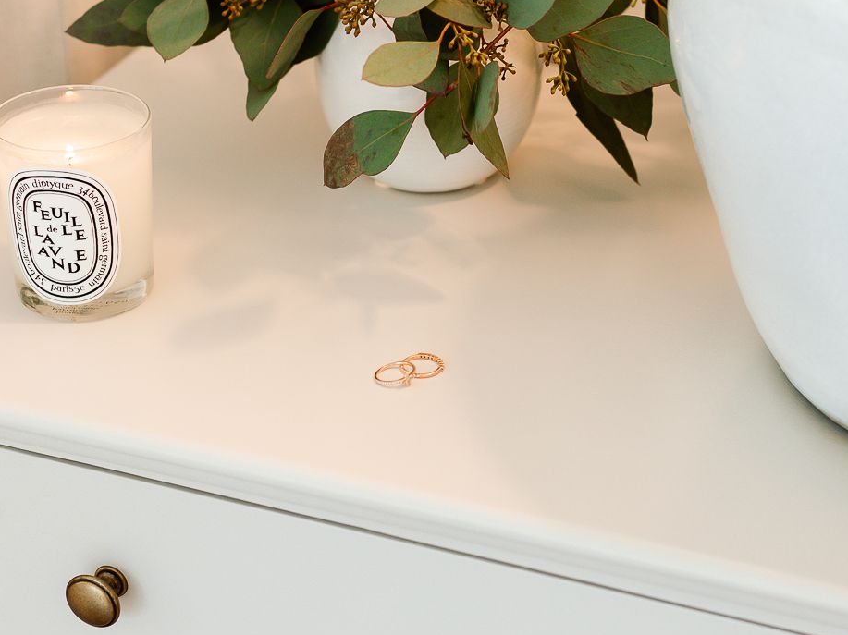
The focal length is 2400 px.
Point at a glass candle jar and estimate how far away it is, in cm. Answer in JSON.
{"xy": [77, 198], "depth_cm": 105.2}
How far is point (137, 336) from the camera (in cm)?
108.1
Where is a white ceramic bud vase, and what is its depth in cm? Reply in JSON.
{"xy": [419, 140], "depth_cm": 117.3}
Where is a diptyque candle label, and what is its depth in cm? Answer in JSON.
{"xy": [65, 232], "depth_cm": 106.3}
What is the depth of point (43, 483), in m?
1.056
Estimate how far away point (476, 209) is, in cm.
118.7
